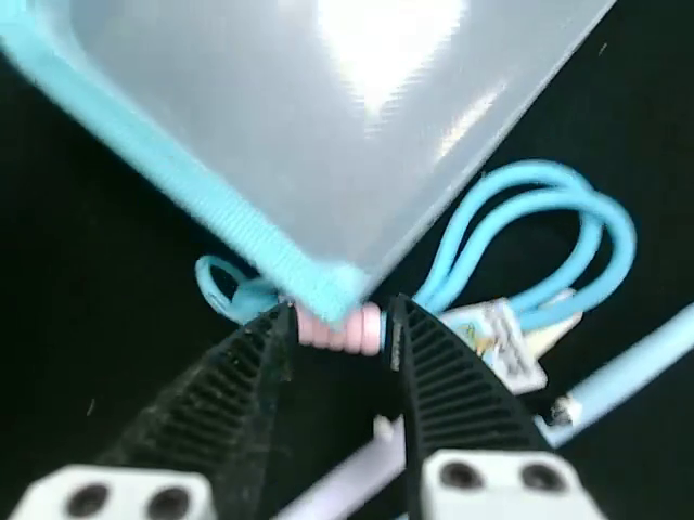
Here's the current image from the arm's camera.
Operator: Has the small white paper tag located at (493, 337) got more than 300 millimetres of space between it and the camera? (yes/no)
Robot: no
Operator: Out of point (291, 309) and point (497, 38), which is closer in?
Robot: point (291, 309)
Operator: Please tell me the depth of point (608, 388) as seen from the camera. A rough figure will do. Don't use digits.
Robot: one hundred sixty-five millimetres
Operator: Can you tell how far point (650, 493) is from the camera? A rough figure will do. Don't use digits.
Robot: one hundred seventy-five millimetres
Operator: the depth at point (388, 429)? A rough figure will do. Don't use digits.
Robot: one hundred sixty millimetres
Operator: What's the distance to point (200, 17) from the camera position? A rough figure will do. Don't use digits.
Robot: one hundred sixty-three millimetres
Operator: What's the distance from my viewpoint to point (676, 98)? A rough figure will do. Don't use digits.
Robot: one hundred sixty-nine millimetres
